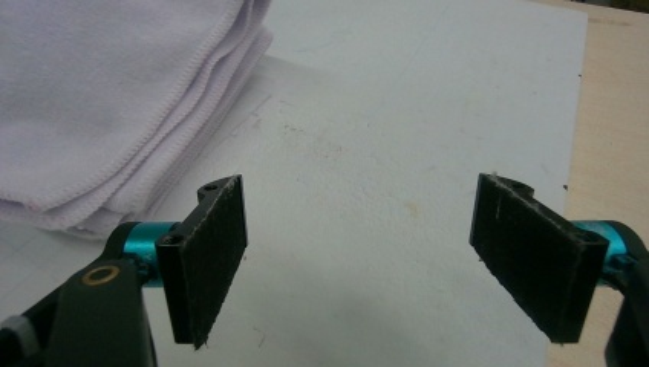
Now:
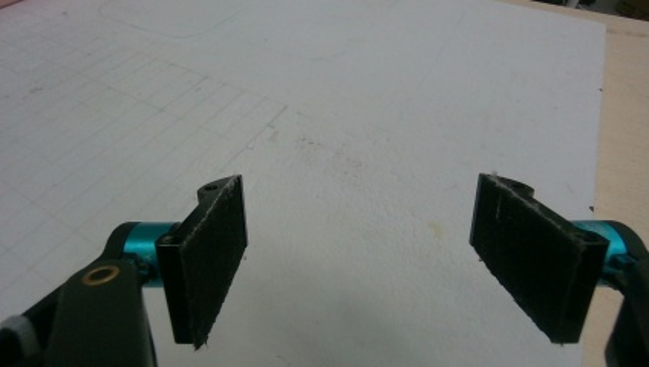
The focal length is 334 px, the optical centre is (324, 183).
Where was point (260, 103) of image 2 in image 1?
[245, 92]
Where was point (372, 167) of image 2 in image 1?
[352, 151]
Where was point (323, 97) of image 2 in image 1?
[307, 86]
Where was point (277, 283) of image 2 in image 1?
[256, 261]
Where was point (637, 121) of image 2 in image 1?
[616, 106]
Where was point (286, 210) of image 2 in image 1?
[267, 192]
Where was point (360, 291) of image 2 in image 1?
[336, 267]
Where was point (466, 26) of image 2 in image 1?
[450, 17]
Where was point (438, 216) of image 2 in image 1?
[415, 196]
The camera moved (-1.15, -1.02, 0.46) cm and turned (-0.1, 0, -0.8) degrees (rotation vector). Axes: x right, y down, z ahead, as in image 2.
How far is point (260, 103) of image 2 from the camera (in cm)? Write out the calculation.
Same point in image 1: (245, 92)
Lens distortion: small
With the camera's turn undone = (245, 92) rotated by (0.1, 0, 0.8) degrees = (246, 90)
Parallax in x = 246 - 260 = -14 px
Pixels from centre = 246 - 324 = -78 px
Depth = (focal length · move right - pixels from centre · move ahead) / parallax = (334 · (-1.15) - (-78) · 0.46) / (-14) = (-384.1 - (-35.88)) / (-14) = -348.22 / (-14) = 24.9 cm
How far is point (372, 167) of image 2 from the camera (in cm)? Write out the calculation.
Same point in image 1: (352, 151)
Lens distortion: small
With the camera's turn undone = (352, 151) rotated by (0.1, 0, 0.8) degrees = (352, 151)
Parallax in x = 352 - 372 = -20 px
Pixels from centre = 352 - 324 = 28 px
Depth = (focal length · move right - pixels from centre · move ahead) / parallax = (334 · (-1.15) - 28 · 0.46) / (-20) = (-384.1 - 12.88) / (-20) = -396.98 / (-20) = 19.8 cm
